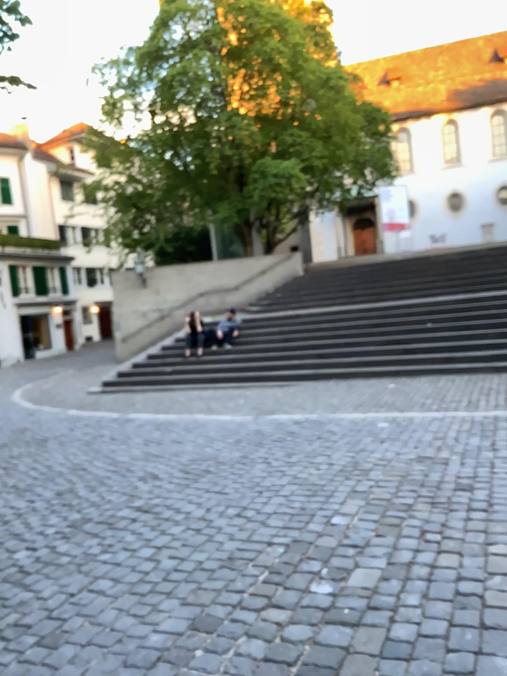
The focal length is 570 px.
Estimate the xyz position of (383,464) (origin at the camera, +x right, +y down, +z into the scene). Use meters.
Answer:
(1.10, 1.14, 4.82)

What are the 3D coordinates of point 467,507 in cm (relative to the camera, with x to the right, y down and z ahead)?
(139, 114, 369)

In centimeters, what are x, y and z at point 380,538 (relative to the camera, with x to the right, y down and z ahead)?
(75, 122, 333)

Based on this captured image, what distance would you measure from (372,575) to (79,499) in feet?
9.08

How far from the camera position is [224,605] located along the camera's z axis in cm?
276

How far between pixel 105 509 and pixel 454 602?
2.75m

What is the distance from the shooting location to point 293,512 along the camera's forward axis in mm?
3914

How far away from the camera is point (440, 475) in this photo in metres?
4.38

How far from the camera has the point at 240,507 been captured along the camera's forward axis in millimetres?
4137

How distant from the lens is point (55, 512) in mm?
4477

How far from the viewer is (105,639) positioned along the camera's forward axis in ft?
8.46

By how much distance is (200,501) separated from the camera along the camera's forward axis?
435cm

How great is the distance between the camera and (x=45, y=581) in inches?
128

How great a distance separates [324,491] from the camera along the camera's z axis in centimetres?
430
